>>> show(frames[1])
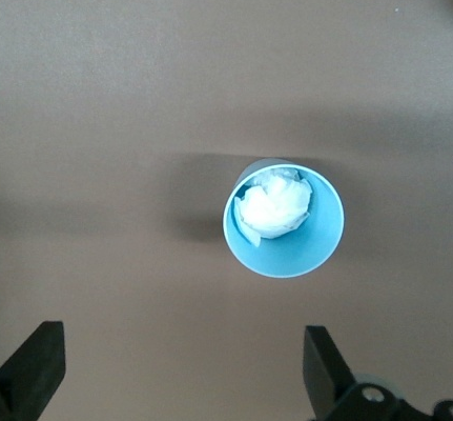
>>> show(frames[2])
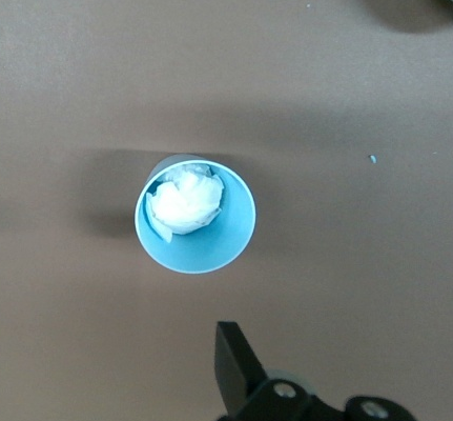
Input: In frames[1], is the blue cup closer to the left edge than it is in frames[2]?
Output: no
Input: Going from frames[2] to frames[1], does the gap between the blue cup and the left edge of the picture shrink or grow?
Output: grow
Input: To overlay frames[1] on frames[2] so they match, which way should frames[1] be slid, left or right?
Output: left
